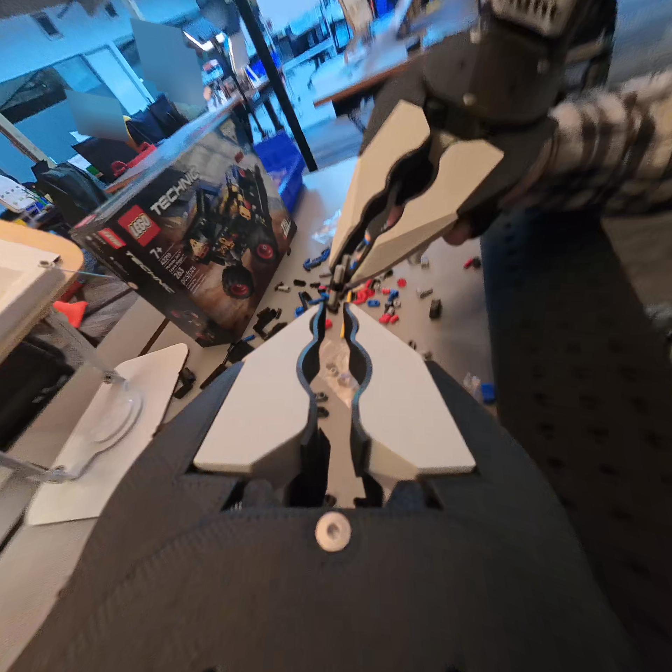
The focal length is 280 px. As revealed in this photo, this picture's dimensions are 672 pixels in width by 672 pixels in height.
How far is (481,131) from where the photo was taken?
149 millimetres

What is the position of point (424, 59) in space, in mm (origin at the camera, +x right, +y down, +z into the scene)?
(50, -158, 161)

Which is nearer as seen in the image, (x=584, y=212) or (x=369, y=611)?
(x=369, y=611)

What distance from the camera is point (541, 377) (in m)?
0.198

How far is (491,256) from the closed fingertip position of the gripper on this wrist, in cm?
21.6

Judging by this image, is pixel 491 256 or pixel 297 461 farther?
pixel 491 256

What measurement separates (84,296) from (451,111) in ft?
13.705

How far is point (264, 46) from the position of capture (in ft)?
3.851

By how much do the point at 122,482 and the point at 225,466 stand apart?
2.1 centimetres

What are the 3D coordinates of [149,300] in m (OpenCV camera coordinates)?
(-0.228, -0.043, 0.345)

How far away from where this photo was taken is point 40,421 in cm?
45.8

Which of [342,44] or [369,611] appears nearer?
[369,611]

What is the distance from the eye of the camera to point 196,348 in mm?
419

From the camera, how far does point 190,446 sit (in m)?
0.068

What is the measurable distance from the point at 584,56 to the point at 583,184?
80.81 inches

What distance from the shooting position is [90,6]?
16.335ft

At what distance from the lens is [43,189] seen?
9.098ft

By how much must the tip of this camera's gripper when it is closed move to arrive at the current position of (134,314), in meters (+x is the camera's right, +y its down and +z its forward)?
(-0.411, -0.028, 0.424)

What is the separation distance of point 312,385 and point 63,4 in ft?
27.962

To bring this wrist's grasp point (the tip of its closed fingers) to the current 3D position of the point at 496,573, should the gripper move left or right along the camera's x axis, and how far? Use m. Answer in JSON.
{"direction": "right", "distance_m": 0.025}

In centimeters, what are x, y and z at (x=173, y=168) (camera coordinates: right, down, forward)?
(-17.9, -18.4, 31.1)

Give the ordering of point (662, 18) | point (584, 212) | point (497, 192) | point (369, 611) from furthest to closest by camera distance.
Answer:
point (662, 18) → point (584, 212) → point (497, 192) → point (369, 611)

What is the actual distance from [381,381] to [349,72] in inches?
78.26

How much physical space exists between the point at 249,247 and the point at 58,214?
433.3 centimetres

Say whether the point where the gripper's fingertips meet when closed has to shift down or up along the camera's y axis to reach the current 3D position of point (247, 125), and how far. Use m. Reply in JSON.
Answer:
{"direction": "up", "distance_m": 1.995}

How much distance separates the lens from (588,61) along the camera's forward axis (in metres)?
1.528

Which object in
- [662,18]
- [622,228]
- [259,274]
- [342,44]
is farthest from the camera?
[342,44]
